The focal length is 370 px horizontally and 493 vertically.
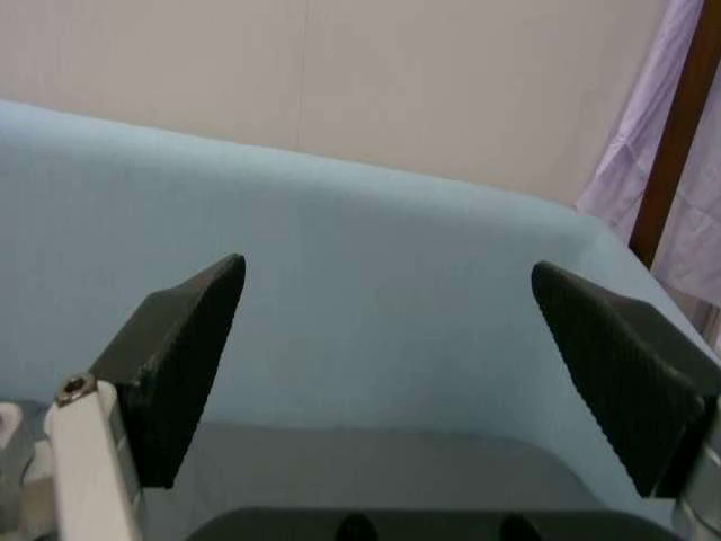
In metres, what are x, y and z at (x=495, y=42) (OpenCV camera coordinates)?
(0.262, -0.327, 0.687)

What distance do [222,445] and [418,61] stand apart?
1.975 feet

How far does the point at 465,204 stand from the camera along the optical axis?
0.601 metres

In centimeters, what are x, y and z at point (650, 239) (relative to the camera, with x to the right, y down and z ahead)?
(62.1, -5.2, 76.2)

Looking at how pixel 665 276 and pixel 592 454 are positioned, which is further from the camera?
pixel 665 276

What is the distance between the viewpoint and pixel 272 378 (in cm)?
60.4

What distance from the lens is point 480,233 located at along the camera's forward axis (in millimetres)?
603

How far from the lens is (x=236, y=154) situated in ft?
1.801

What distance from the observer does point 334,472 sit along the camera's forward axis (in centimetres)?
54.8

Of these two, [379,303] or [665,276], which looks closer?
[379,303]

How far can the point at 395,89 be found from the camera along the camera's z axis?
0.687 meters

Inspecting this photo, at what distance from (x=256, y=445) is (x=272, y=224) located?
0.260m

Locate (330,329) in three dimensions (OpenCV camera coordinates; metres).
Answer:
(-0.043, 0.071, 0.602)

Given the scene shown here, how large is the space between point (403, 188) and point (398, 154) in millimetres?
151

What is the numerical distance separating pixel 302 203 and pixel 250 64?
24.5 centimetres

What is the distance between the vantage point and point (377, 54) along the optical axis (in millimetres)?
671

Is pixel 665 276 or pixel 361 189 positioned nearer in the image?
pixel 361 189

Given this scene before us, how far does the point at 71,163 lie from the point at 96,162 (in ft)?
0.105

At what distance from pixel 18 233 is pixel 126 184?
0.155m

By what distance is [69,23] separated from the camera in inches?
23.40

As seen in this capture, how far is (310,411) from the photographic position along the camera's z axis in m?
0.628
